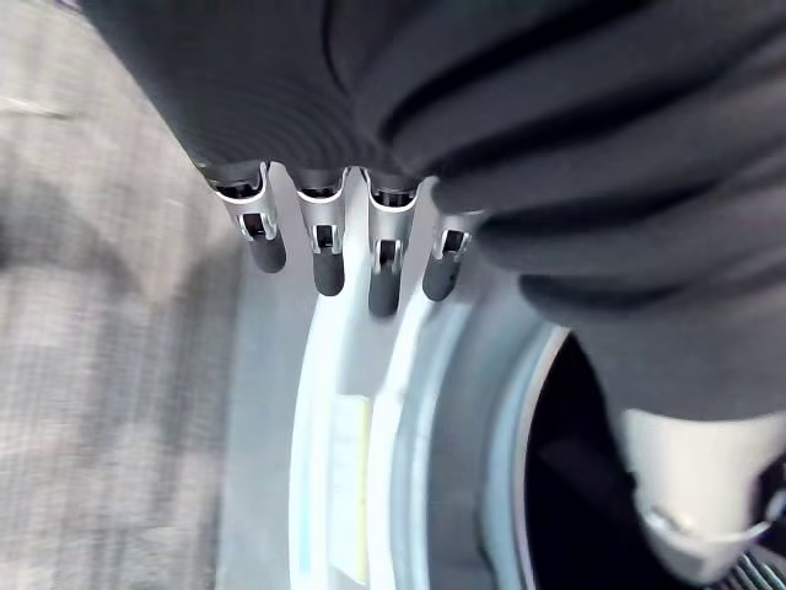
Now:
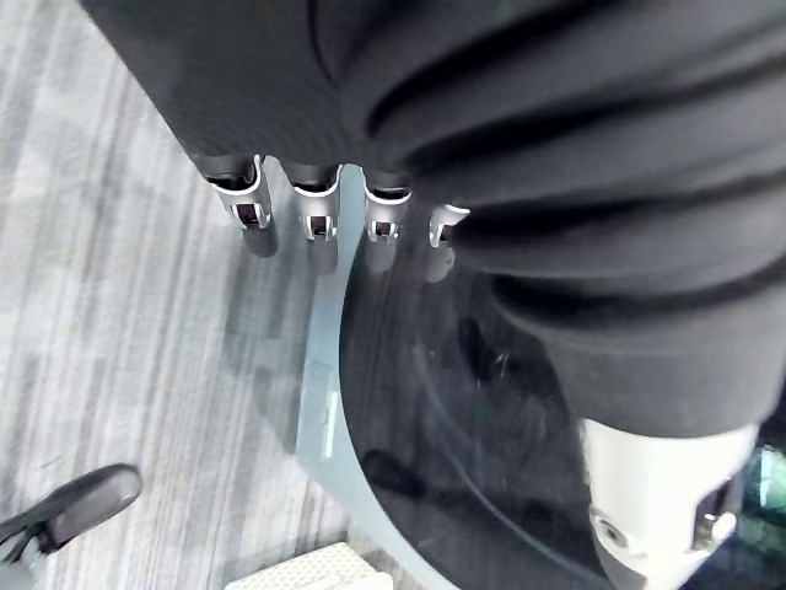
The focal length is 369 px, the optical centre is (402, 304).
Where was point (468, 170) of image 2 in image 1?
on the gripper
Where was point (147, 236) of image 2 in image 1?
[37, 342]
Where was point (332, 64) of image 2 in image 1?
on the gripper
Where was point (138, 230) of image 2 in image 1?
[23, 332]
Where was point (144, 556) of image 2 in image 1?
out of view
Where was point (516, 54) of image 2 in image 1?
on the gripper
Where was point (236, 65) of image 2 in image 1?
on the gripper
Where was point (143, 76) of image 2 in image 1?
on the gripper
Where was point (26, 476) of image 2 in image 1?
out of view
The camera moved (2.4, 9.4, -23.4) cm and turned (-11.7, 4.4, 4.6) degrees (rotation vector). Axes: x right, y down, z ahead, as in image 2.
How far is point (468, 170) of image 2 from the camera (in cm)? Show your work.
In image 1: it moves with the camera, so can't triangulate
Depth by eye ≈ 6.3 cm
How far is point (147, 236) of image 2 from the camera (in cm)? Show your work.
In image 1: (37, 342)
Lens distortion: small
Without the rotation = (37, 342) rotated by (11.7, -4.4, -4.6) degrees = (-18, 299)
Disparity in x = -18 - 147 = -165 px
Pixels from centre = -18 - 402 = -420 px
Depth = (focal length · move right - pixels from centre · move ahead) / disparity = (369 · 2.4 - (-420) · (-23.4)) / (-165) = (885.6 - 9828) / (-165) = -8942.4 / (-165) = 54.2 cm
